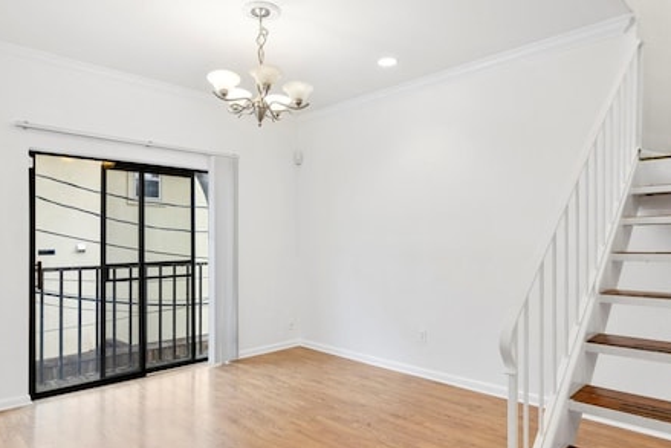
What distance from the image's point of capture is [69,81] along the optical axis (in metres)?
3.83

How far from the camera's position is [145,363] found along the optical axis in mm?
4435

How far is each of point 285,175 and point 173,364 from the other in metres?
2.41

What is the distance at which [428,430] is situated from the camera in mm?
3132

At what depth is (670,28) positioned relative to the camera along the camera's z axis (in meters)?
2.89

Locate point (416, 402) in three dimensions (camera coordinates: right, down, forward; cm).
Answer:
(64, 142, 364)

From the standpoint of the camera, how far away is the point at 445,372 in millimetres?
4117

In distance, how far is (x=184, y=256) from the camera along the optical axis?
4939 millimetres

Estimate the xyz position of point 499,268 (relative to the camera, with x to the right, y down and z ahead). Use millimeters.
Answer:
(1328, 367, 3805)

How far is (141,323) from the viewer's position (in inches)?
172

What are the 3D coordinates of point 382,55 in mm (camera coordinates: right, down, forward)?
(376, -1345, 3797)

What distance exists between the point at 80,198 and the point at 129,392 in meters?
1.91

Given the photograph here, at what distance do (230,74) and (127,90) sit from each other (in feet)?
6.33

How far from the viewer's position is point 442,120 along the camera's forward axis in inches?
166

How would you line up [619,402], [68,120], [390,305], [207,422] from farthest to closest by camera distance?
1. [390,305]
2. [68,120]
3. [207,422]
4. [619,402]

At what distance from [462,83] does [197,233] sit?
3.10 meters

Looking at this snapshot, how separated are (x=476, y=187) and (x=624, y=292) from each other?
191cm

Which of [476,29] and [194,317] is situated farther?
[194,317]

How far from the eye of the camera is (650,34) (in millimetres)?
2992

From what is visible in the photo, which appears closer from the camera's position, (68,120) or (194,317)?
(68,120)

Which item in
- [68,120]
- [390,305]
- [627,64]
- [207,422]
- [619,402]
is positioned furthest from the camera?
[390,305]

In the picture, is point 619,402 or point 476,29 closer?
point 619,402

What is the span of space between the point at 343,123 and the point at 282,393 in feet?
9.32
